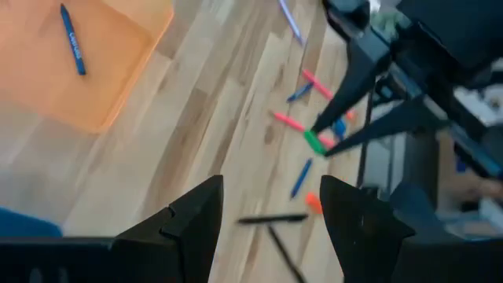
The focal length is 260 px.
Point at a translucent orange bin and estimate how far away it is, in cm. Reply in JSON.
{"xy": [119, 26], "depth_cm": 34.3}
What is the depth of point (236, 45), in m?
0.449
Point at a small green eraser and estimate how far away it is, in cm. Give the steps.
Pixel: (311, 137)
Edges: (306, 130), (322, 154)
Apparent span = sqrt((322 - 306)^2 + (154 - 130)^2) = 29 px
Physical span: about 2.3 cm
Distance = focal length * physical span / apparent span = 260 * 2.3 / 29 = 20.6 cm
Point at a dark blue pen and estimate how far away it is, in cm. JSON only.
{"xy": [77, 54], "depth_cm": 30.3}
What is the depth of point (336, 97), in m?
0.204
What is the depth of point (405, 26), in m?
0.175
